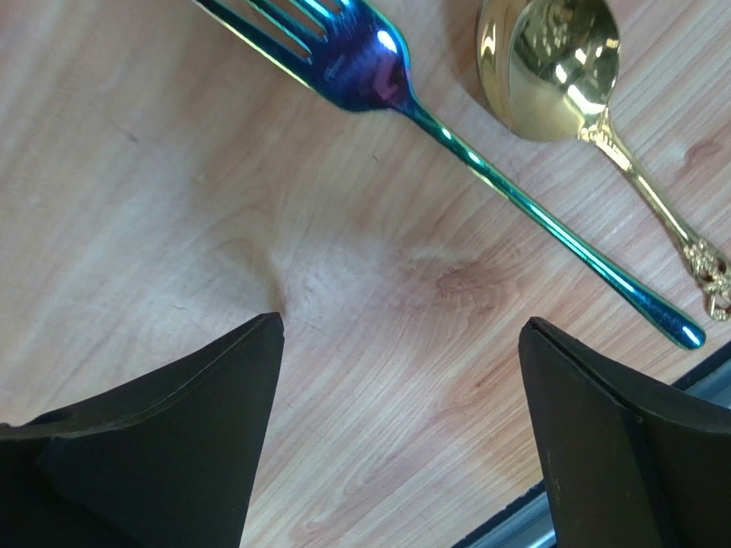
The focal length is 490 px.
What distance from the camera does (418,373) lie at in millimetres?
178

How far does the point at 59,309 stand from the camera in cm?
15.0

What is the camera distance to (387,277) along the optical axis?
154mm

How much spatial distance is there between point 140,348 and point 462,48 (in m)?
0.13

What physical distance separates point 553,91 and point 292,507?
0.19m

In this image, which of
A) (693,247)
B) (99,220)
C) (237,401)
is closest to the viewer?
(237,401)

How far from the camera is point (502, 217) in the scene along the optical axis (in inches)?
5.75

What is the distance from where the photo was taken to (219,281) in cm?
15.0

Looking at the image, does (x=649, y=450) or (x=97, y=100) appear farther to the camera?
(x=97, y=100)

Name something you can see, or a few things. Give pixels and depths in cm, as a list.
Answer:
- iridescent blue-green fork [457, 145]: 13.3 cm
- gold spoon [555, 68]: 11.2 cm

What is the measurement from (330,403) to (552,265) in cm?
9.3

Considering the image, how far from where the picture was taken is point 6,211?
0.436 feet

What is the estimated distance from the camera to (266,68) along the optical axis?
0.391 ft

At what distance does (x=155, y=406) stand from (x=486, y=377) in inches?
5.03

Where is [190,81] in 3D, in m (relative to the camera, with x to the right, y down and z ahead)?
(-0.041, -0.046, 0.119)

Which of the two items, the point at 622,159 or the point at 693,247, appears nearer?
the point at 622,159

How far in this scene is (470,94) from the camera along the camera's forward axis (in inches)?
4.95

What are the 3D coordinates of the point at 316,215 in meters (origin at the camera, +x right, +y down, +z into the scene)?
(-0.014, -0.017, 0.141)
